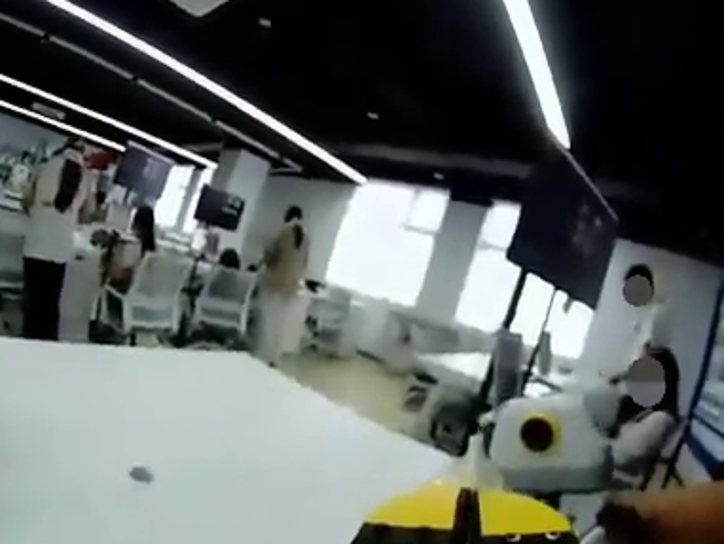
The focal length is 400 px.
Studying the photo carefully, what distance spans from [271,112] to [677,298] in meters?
4.839

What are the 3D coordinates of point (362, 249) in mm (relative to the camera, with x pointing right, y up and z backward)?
(9, 308, -5520)

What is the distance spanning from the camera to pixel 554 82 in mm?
1904

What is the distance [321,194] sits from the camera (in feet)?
19.925

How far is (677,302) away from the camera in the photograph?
3264 mm

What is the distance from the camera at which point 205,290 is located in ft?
10.022

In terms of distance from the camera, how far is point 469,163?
13.602ft

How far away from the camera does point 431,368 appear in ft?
7.732

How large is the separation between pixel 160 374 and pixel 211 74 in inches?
137.82

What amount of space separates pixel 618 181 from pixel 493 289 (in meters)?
1.966

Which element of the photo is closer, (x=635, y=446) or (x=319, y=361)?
(x=635, y=446)

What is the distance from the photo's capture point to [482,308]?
4584mm

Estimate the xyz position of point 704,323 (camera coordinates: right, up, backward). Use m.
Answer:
(3.496, -0.500, -3.022)

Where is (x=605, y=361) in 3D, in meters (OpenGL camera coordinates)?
(2.520, -0.939, -3.573)

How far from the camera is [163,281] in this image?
2.520m

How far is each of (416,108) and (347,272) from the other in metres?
2.588

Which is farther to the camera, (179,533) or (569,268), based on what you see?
(569,268)

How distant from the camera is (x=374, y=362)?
4951 mm

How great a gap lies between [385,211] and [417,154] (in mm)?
1204

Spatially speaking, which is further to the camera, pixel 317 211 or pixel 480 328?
pixel 317 211

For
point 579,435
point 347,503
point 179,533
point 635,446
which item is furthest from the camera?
point 635,446

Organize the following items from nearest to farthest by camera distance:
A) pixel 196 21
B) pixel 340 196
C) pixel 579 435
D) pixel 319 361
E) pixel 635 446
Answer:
pixel 579 435, pixel 635 446, pixel 196 21, pixel 319 361, pixel 340 196
